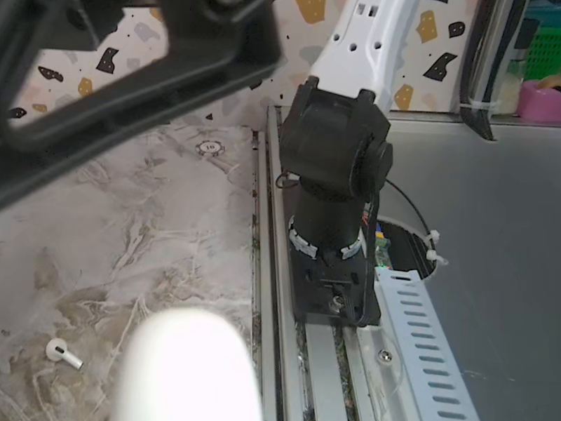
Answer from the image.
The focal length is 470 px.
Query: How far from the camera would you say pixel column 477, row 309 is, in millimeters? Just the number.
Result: 456
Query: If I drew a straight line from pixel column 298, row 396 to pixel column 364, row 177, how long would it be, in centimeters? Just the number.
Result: 16.6
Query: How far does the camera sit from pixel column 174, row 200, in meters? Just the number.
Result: 0.533
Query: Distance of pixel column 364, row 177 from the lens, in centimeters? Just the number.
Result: 40.6
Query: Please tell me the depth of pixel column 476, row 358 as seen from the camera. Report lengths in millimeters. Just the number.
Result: 410
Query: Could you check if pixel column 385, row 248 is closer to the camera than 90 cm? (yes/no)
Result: yes
